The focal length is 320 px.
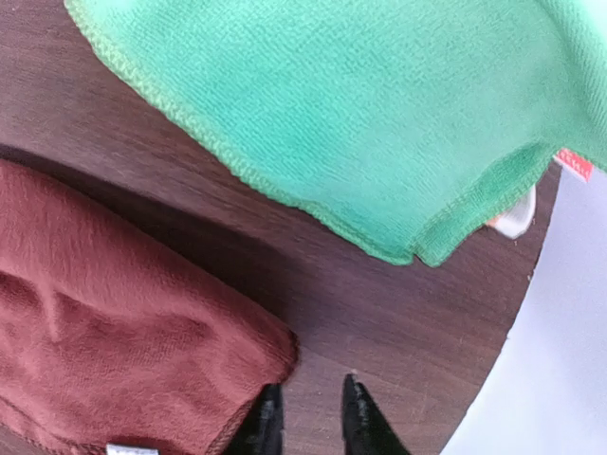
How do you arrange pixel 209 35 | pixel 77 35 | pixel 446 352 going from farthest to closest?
1. pixel 446 352
2. pixel 77 35
3. pixel 209 35

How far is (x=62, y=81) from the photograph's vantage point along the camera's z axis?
101 millimetres

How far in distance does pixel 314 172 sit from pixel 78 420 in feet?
0.500

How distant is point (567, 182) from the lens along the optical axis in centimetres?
15.8

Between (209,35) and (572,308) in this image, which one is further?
(572,308)

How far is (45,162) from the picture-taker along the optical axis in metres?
0.103

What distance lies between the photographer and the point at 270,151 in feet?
0.268

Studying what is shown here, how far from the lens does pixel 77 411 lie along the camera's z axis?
0.104m

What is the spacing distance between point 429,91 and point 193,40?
0.058 metres

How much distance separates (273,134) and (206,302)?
0.061m

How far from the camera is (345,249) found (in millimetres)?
132

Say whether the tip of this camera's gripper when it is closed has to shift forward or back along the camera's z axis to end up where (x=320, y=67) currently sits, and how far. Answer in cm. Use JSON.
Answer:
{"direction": "back", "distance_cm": 2.5}

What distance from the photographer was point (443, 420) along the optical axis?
6.12 inches

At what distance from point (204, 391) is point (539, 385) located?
0.204 meters

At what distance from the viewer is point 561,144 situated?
102mm

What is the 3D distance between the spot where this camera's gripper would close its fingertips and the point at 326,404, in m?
0.056

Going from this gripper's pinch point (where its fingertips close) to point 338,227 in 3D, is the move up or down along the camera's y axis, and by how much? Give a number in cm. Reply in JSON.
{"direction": "up", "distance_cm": 5.4}

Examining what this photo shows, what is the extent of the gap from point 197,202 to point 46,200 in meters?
0.060

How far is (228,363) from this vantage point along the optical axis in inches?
4.52

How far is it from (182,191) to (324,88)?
7.2 cm

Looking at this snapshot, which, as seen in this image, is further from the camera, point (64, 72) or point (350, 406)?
point (64, 72)

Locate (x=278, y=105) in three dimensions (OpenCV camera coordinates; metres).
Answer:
(-0.007, -0.029, 0.074)

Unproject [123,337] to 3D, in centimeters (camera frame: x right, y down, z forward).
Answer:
(-7.3, 4.4, 10.8)

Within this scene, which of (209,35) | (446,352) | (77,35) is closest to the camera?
(209,35)

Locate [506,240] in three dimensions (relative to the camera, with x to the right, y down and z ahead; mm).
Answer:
(106, 8, 150)

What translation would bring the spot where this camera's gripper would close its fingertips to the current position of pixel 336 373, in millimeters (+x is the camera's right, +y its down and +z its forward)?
(11, 13, 45)

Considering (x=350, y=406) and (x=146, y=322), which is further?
(x=146, y=322)
